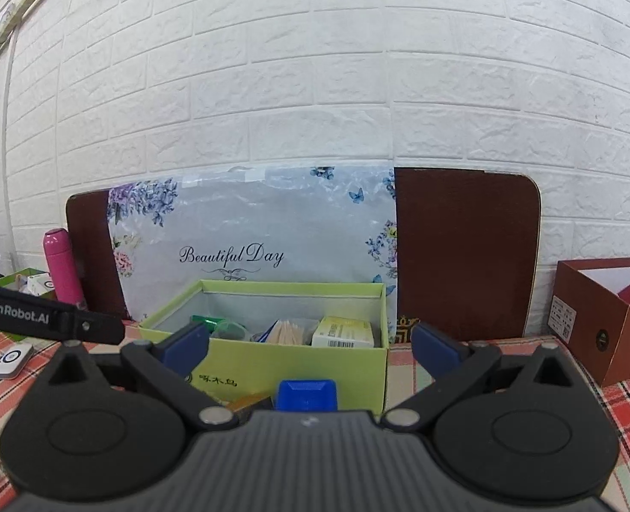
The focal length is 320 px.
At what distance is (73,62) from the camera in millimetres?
438

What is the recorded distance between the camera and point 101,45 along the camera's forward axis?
1.373 ft

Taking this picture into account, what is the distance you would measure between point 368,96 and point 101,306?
24.57 inches

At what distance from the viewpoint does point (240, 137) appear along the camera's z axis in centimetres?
42.7

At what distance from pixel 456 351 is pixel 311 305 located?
346 mm

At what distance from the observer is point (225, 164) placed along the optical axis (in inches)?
17.38

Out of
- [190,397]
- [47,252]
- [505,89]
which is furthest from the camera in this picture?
[47,252]

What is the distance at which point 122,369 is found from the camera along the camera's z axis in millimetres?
76

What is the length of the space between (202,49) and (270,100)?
0.153 metres

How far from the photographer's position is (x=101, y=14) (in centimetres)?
39.9

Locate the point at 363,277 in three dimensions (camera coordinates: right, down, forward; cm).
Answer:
(6.5, 2.8, 41.9)

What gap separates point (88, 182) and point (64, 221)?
0.132 metres

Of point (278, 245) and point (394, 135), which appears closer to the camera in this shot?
point (394, 135)

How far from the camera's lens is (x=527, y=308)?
1.264ft

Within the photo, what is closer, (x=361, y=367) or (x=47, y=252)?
(x=361, y=367)

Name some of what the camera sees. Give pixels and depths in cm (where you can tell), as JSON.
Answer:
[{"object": "blue block", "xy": [306, 393], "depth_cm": 26.6}, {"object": "lime-green open box", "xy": [264, 371], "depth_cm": 29.7}, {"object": "brown box", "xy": [598, 324]}]

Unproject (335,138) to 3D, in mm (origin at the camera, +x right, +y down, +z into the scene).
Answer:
(27, -156, 405)

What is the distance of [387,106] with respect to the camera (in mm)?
380
